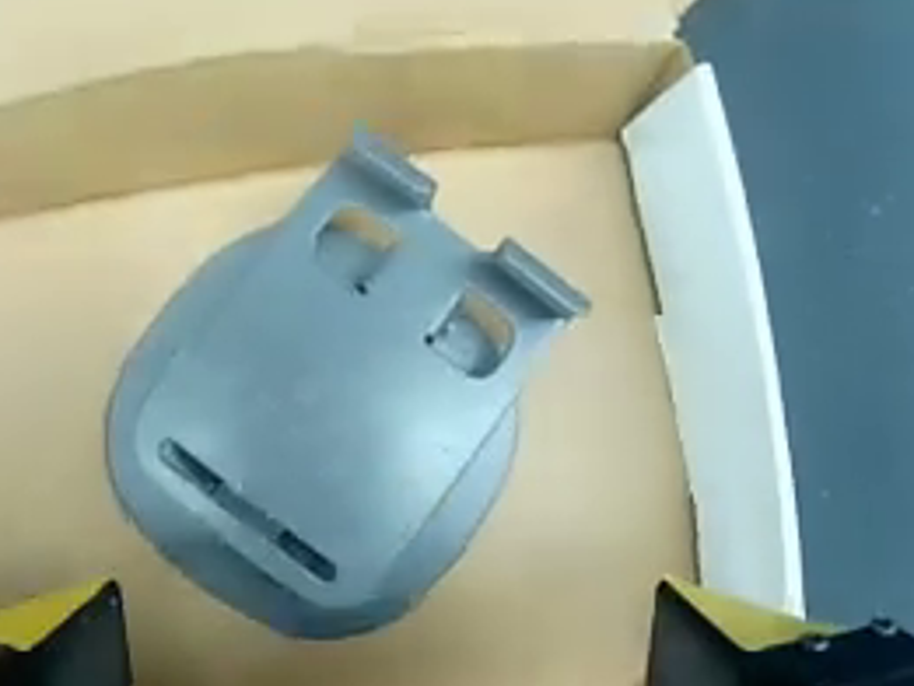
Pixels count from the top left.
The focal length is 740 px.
Say the depth of the grey metal phone stand at pixel [316, 404]. [millimetres] Answer in a sentence.
The grey metal phone stand at pixel [316, 404] appears at a camera distance of 149 millimeters.
The grey metal phone stand at pixel [316, 404] width in millimetres? Answer in a sentence.
The breadth of the grey metal phone stand at pixel [316, 404] is about 85 millimeters.
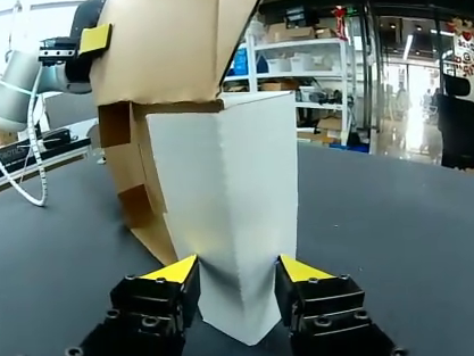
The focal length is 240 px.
Say the depth of the white block at pixel [227, 187]. [millimetres] Answer in a sentence.
The white block at pixel [227, 187] appears at a camera distance of 78 millimeters.
The white block at pixel [227, 187] width in millimetres? Answer in a sentence.
The breadth of the white block at pixel [227, 187] is about 61 millimeters.
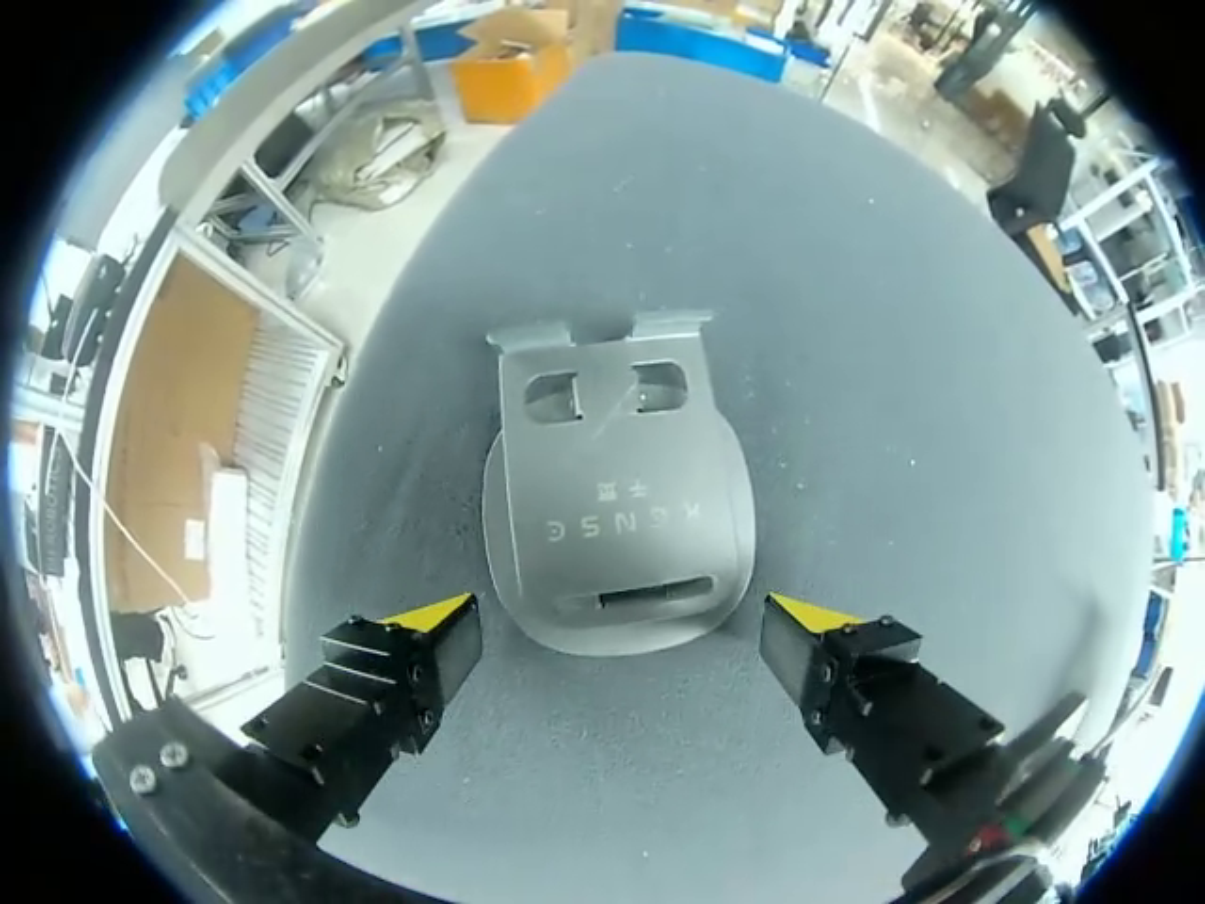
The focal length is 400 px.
Say the depth of the grey metal phone stand at pixel [612, 498]. [millimetres] Answer in a sentence.
The grey metal phone stand at pixel [612, 498] appears at a camera distance of 103 millimeters.
